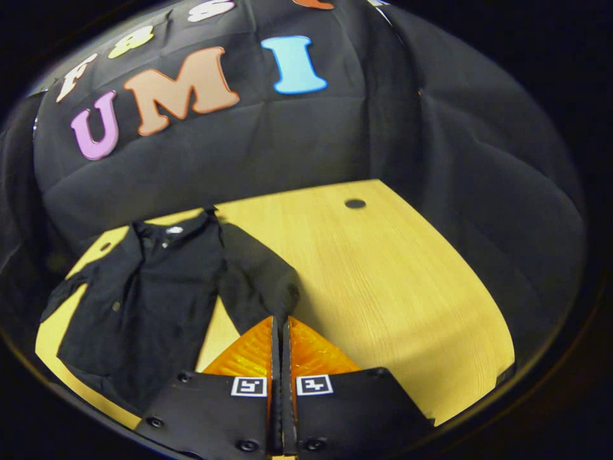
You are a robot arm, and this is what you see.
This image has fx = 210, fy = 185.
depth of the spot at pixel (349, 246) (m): 0.385
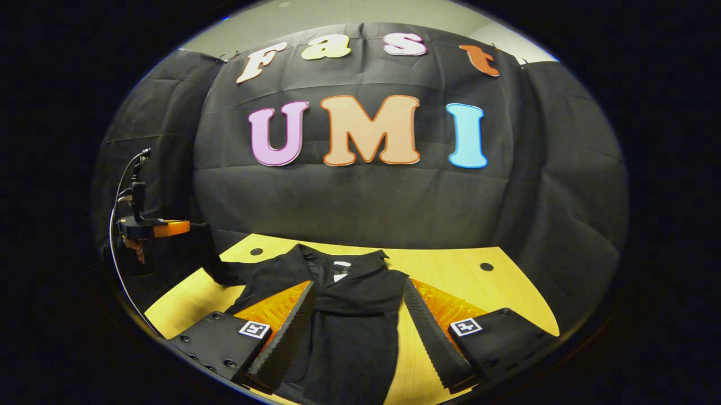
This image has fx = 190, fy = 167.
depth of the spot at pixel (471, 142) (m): 0.566
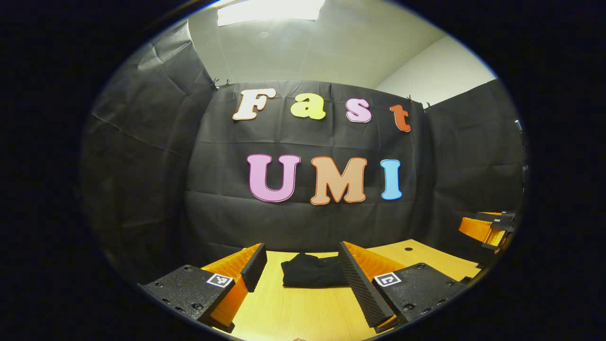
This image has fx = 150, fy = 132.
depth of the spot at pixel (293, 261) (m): 0.582
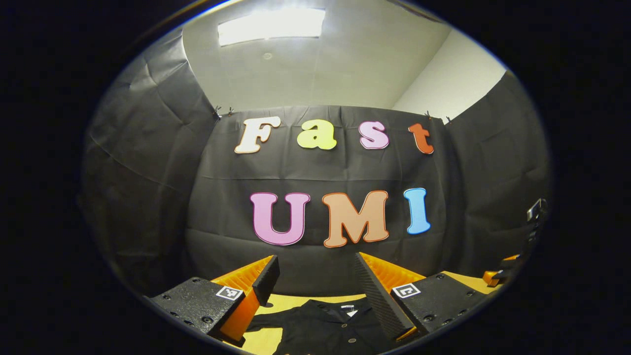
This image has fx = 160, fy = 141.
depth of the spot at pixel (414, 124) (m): 0.868
